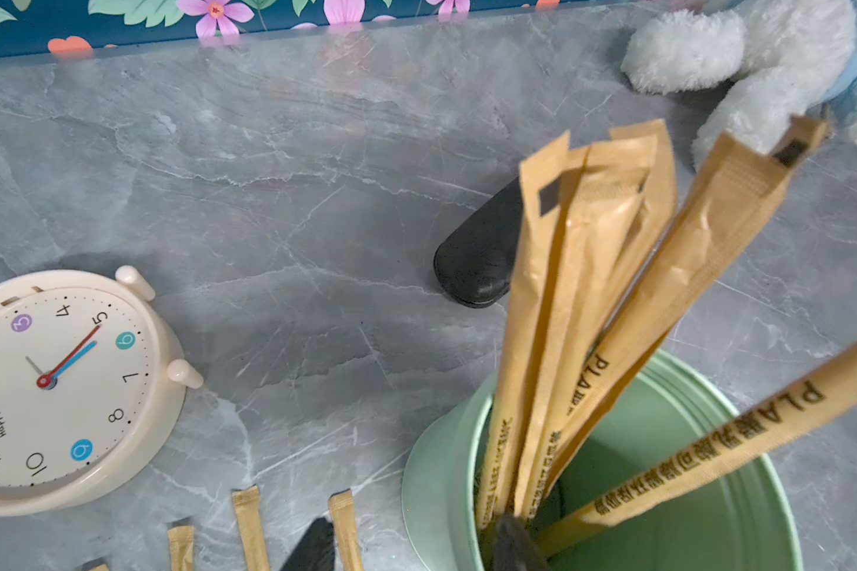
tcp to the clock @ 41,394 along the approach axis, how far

112 millimetres

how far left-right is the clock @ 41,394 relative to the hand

208 millimetres to the left

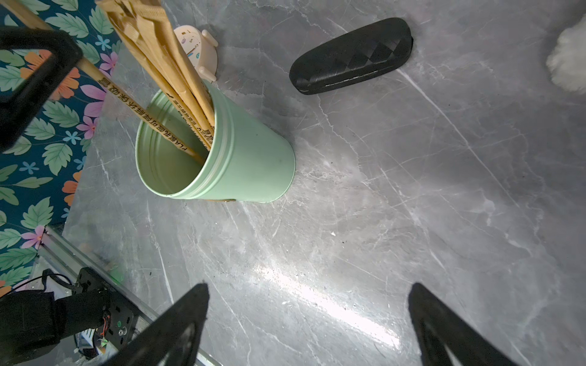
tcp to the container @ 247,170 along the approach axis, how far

130 millimetres

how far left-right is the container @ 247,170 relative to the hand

57 millimetres to the left

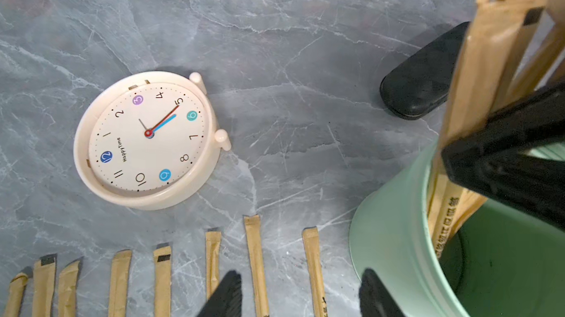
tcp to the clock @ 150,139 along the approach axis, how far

168 millimetres

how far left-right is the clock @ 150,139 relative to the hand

145 millimetres to the left

